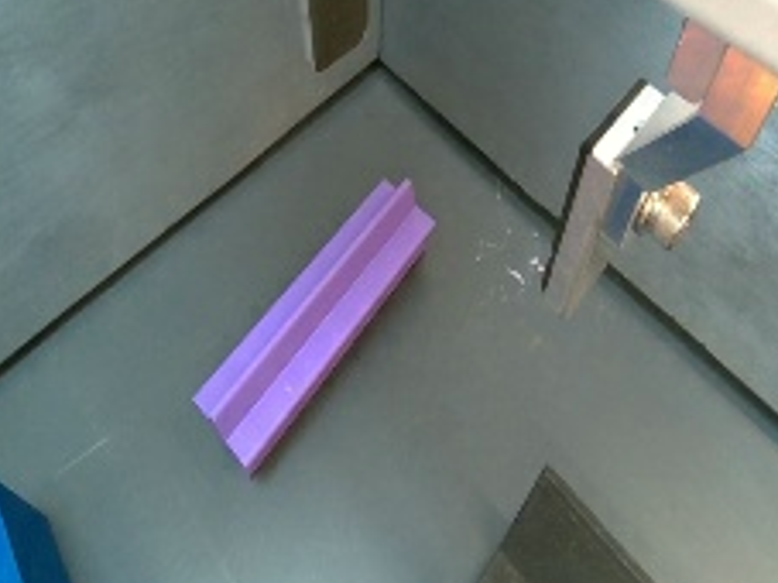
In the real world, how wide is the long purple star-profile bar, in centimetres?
approximately 4.3 centimetres
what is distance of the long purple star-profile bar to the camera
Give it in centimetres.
approximately 27.3 centimetres
